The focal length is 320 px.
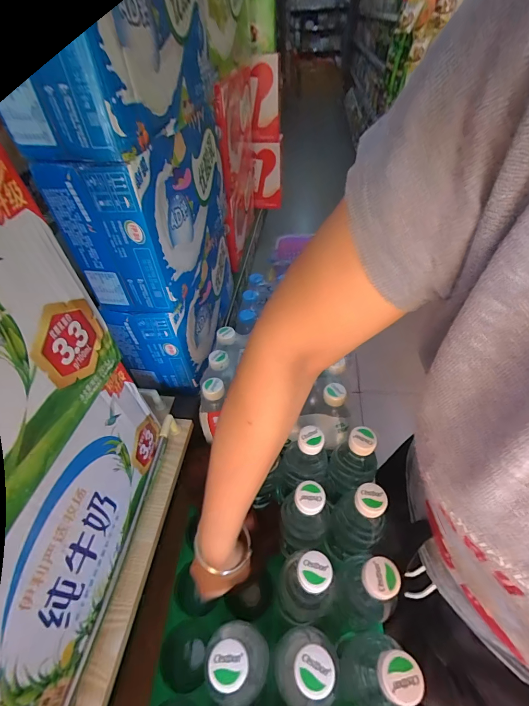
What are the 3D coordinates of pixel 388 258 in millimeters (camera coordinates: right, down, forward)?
(70, -54, 182)

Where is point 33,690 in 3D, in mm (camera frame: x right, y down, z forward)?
(-185, 270, 258)

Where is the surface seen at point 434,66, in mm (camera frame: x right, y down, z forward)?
(76, -128, 144)

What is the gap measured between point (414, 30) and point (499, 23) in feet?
6.79

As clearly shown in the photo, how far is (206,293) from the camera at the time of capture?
23.30 inches

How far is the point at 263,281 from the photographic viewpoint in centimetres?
70.0

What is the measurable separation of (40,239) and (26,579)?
0.26 metres

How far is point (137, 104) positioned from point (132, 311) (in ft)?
0.81

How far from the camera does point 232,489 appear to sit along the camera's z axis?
0.30 metres

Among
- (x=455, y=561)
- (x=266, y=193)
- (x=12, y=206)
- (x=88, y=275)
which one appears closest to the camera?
(x=12, y=206)

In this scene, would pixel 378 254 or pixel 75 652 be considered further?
pixel 75 652

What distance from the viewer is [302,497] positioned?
349 millimetres

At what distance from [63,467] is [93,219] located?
10.64 inches

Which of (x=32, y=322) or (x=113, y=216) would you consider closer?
(x=32, y=322)

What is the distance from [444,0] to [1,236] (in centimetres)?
215.9

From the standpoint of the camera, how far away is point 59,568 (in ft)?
0.92

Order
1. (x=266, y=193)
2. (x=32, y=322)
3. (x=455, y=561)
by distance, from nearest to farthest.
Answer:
(x=32, y=322), (x=455, y=561), (x=266, y=193)

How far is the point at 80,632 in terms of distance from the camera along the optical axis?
0.31 metres

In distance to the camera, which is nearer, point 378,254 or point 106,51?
point 378,254

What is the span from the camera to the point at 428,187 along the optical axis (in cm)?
15.6

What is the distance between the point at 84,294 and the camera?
27.8 centimetres

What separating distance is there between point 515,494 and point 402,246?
0.14 metres

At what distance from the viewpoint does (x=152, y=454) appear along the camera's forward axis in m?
0.44
